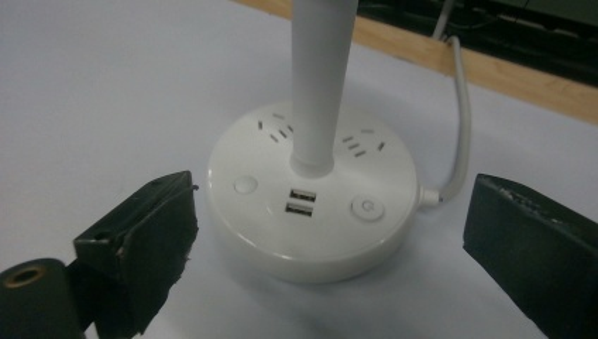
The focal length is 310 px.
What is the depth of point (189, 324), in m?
0.145
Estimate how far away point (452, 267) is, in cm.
16.5
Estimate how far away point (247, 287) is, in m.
0.157
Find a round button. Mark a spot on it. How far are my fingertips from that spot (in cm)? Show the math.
Where the fingertips would meet: at (322, 187), depth ≈ 11.2 cm
Round button: at (365, 205), depth ≈ 15.2 cm
Ahead = object depth - fingertip depth = 15.2 - 11.2 = 4.0 cm
Right of the fingertips ≈ 2.5 cm
Down from the fingertips ≈ 1.1 cm
Distance = √(ahead² + right² + down²) = √(4.0² + 2.5² + 1.1²) = 4.8 cm
